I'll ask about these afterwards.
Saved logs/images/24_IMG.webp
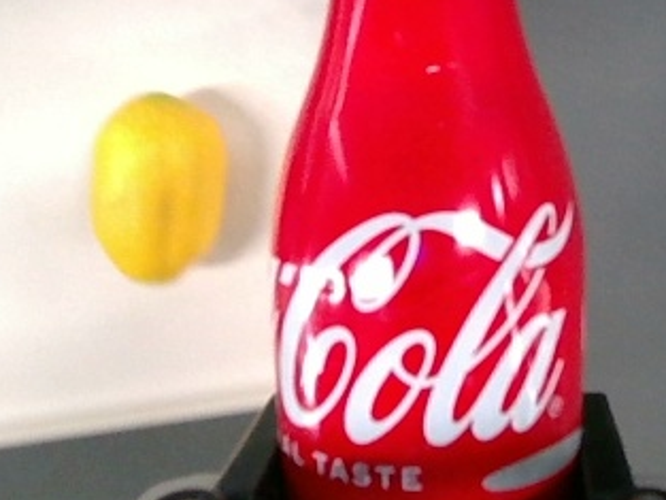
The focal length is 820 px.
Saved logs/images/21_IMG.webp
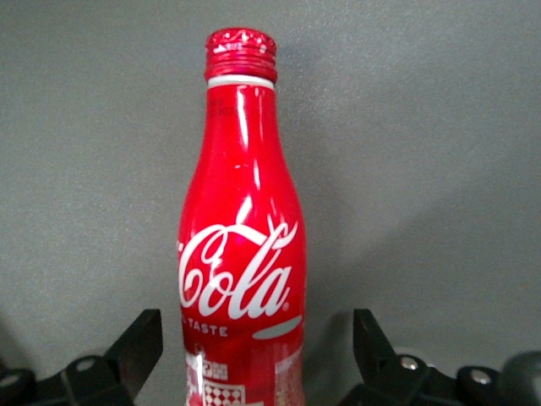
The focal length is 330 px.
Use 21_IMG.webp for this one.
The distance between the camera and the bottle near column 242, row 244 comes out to 110 millimetres.
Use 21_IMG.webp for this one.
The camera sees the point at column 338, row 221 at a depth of 158 millimetres.
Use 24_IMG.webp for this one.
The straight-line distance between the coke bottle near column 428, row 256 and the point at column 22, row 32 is 321 millimetres.
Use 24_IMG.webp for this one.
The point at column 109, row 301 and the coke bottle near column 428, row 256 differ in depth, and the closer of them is the coke bottle near column 428, row 256.
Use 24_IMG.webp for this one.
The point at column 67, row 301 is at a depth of 415 millimetres.
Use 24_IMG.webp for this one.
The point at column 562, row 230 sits 119 millimetres from the camera.
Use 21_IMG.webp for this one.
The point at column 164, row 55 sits 155 millimetres from the camera.
